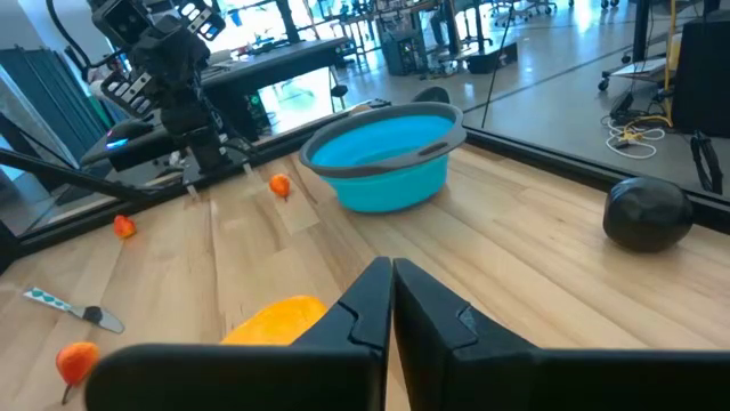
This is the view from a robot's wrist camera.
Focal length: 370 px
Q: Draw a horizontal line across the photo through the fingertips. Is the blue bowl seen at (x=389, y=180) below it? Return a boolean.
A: False
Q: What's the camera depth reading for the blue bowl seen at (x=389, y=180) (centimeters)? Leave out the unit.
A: 39
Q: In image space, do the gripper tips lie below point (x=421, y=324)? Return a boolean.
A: False
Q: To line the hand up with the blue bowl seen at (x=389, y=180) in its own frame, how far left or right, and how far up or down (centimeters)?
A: 2 to the right, 5 down
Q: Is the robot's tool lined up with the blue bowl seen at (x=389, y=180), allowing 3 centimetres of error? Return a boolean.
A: False
